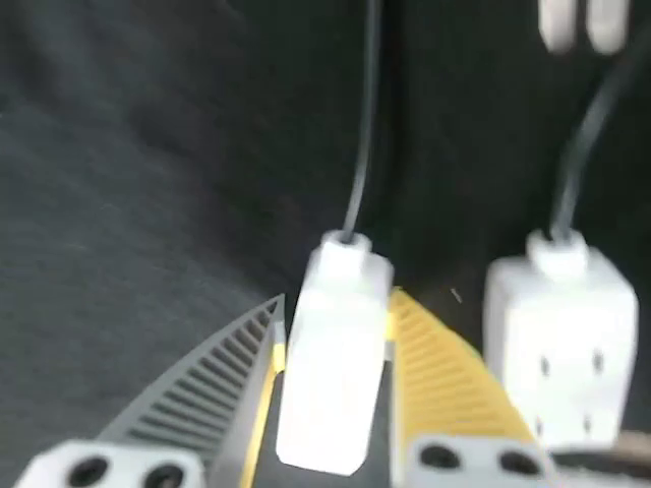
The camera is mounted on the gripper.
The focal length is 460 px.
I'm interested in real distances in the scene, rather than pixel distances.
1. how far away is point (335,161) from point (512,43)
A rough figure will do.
2 inches
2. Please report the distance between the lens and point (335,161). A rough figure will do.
4 inches
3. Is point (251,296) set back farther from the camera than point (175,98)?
yes
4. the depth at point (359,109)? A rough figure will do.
4 inches
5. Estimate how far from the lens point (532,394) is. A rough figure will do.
4 inches
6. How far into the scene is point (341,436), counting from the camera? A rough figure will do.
4 inches
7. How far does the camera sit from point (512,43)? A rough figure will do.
4 inches
